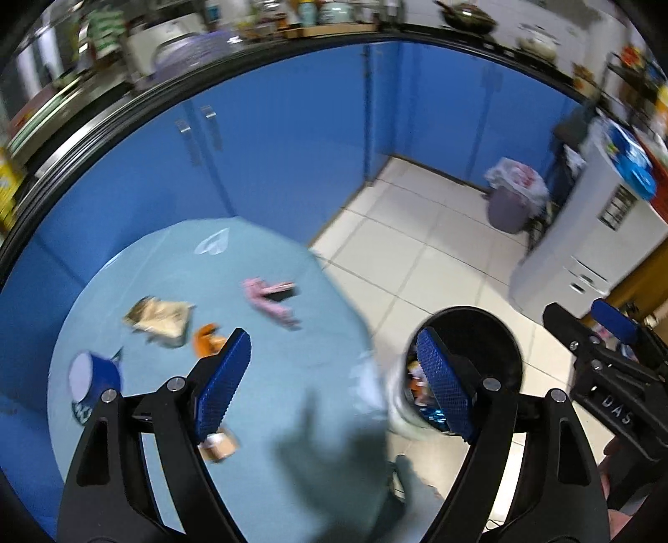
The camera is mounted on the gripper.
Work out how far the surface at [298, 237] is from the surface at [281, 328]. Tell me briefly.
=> Around 29.4 in.
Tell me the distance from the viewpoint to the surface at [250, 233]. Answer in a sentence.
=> Its depth is about 13.4 in.
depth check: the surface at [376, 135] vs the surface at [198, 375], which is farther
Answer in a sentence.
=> The surface at [376, 135] is further away.
